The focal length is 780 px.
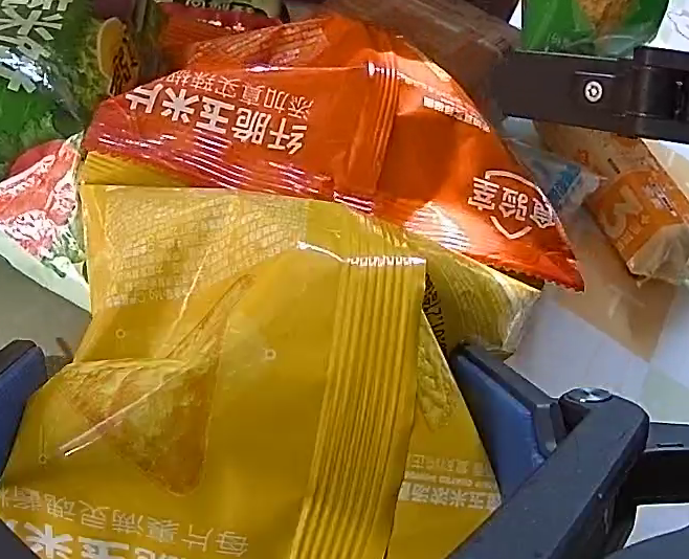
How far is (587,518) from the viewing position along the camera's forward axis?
0.08 metres

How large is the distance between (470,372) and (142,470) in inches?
2.18

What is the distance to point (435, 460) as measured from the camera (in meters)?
0.12

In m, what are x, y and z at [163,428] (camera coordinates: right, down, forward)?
(-0.026, 0.023, 0.114)

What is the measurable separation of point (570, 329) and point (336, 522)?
221 millimetres

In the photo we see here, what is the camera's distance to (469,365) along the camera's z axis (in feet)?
0.43

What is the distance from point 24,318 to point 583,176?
0.826 ft

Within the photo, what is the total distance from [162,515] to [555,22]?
311 millimetres

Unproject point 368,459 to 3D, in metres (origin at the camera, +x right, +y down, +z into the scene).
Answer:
(0.004, 0.027, 0.115)

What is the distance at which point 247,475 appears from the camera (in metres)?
0.11

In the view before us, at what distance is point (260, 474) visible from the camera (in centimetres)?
11.4

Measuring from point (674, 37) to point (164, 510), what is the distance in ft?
1.58

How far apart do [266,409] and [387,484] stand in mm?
21

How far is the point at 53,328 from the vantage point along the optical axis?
0.23m

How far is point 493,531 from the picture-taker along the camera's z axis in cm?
7.5

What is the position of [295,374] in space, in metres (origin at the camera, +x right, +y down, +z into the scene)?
(-0.007, 0.014, 0.118)

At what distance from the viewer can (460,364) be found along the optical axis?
0.13 m

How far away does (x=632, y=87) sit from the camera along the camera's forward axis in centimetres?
17.1
